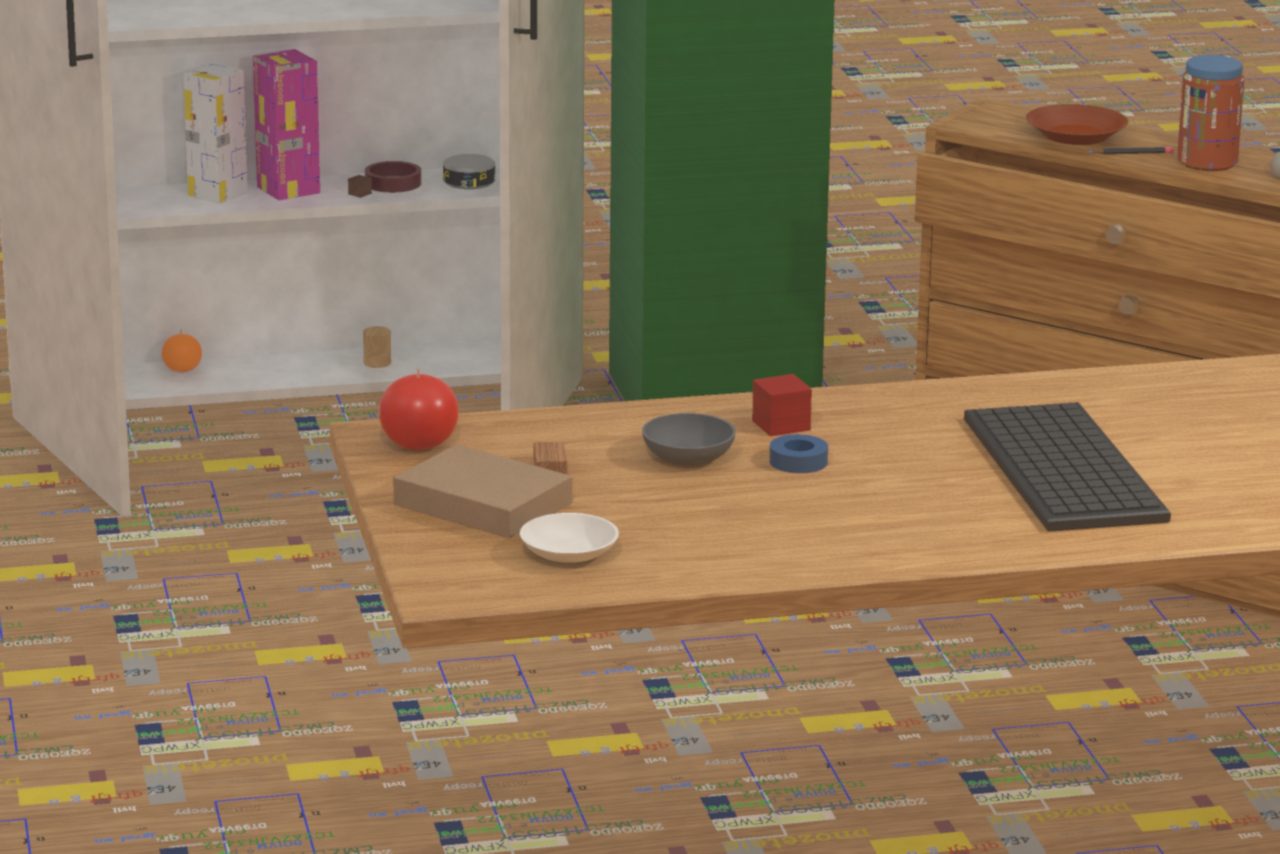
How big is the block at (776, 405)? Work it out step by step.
True size ≈ 6.4 cm
Edges: (752, 405), (811, 405)
Size in pixels = 811 - 752 = 59 px
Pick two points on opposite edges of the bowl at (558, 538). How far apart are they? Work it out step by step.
True size ≈ 9.3 cm
Edges: (522, 538), (616, 538)
Size in pixels = 616 - 522 = 94 px
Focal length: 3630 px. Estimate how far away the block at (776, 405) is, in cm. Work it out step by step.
Depth = focal length * true size / size in pixels = 3630 * 6.4 / 59 = 393.8 cm
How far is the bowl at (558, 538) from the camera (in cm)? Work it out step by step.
Depth = focal length * true size / size in pixels = 3630 * 9.3 / 94 = 359.1 cm
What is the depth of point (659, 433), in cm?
383.1
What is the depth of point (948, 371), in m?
5.271
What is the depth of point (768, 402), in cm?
386.0
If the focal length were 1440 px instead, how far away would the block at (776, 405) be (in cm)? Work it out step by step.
Depth = focal length * true size / size in pixels = 1440 * 6.4 / 59 = 156.2 cm
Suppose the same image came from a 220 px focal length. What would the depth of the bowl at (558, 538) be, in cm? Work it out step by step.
Depth = focal length * true size / size in pixels = 220 * 9.3 / 94 = 21.8 cm
